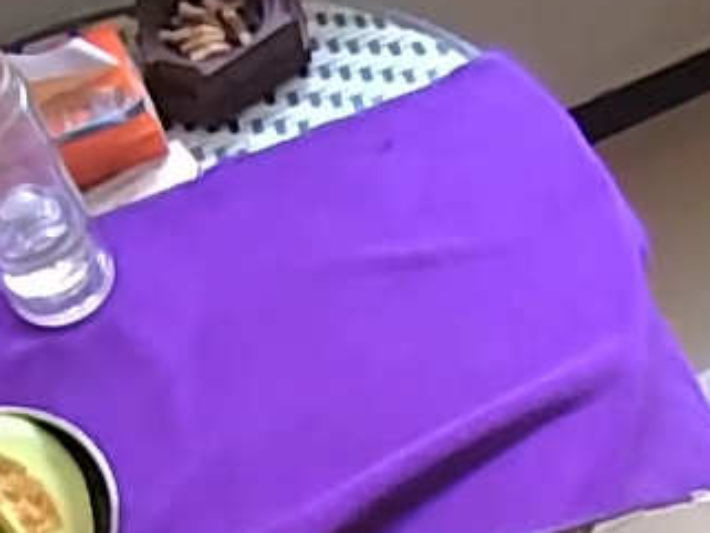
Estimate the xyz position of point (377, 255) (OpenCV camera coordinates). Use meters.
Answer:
(0.014, -0.007, 0.805)

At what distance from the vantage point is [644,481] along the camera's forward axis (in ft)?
2.423

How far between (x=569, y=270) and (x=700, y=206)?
3.575 ft

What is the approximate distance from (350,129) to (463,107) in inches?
3.08

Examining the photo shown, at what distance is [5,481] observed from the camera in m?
0.682

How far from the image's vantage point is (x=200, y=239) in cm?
80.8

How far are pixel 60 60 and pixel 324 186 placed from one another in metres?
0.185

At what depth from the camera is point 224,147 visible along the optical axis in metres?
0.883

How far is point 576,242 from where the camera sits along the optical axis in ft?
2.662

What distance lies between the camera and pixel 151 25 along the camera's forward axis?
0.904 meters

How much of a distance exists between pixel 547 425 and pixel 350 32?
0.346m

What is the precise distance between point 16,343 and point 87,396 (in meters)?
0.054

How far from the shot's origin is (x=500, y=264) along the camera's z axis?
80.1 centimetres

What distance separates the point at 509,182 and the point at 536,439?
0.632ft

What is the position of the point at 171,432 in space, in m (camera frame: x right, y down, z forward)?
(-0.109, 0.099, 0.764)

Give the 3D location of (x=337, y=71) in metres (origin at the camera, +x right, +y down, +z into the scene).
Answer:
(-0.012, -0.139, 0.905)

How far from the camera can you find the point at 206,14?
35.55 inches

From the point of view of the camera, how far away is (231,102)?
89.0cm
